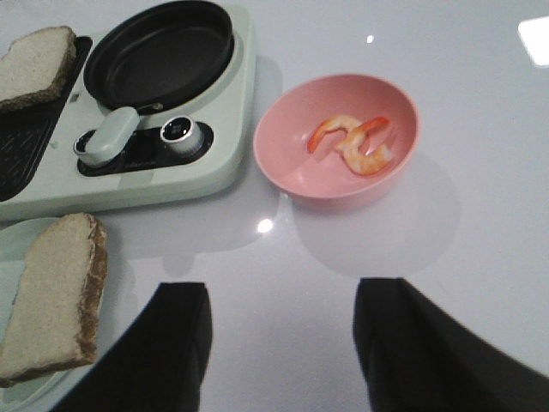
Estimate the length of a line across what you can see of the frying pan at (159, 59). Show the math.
True size: about 15.7 cm
Opposite edges: (89, 91), (232, 25)
Apparent size = sqrt((232 - 89)^2 + (91 - 25)^2) = 157 px
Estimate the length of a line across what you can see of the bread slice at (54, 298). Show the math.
True size: about 13.5 cm
Opposite edges: (45, 374), (65, 215)
Apparent size = sqrt((65 - 45)^2 + (374 - 215)^2) = 160 px
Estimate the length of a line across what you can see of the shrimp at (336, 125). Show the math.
True size: about 4.8 cm
Opposite edges: (307, 142), (353, 116)
Apparent size = sqrt((353 - 307)^2 + (142 - 116)^2) = 53 px
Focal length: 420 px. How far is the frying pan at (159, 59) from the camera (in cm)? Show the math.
Depth = focal length * true size / apparent size = 420 * 15.7 / 157 = 42.0 cm
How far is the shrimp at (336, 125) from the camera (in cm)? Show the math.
Depth = focal length * true size / apparent size = 420 * 4.8 / 53 = 38.0 cm
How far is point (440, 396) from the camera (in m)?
0.075
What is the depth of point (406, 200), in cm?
35.5
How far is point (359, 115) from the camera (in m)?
0.382
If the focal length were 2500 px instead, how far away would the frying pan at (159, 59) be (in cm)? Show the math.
Depth = focal length * true size / apparent size = 2500 * 15.7 / 157 = 250.0 cm
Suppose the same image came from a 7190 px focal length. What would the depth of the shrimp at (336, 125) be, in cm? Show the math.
Depth = focal length * true size / apparent size = 7190 * 4.8 / 53 = 651.2 cm
